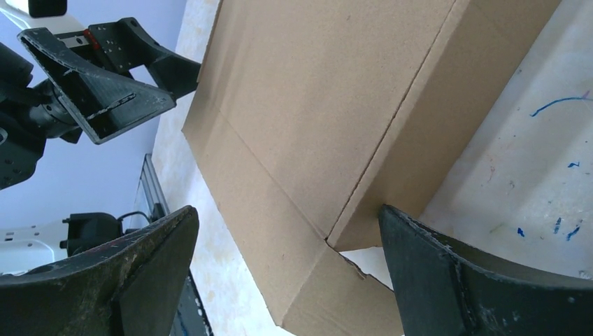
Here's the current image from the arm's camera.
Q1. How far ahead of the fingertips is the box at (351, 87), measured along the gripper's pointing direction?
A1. 58mm along the approach axis.

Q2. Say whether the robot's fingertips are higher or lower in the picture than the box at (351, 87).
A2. The robot's fingertips are lower in the picture.

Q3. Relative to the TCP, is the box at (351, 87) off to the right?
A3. Yep

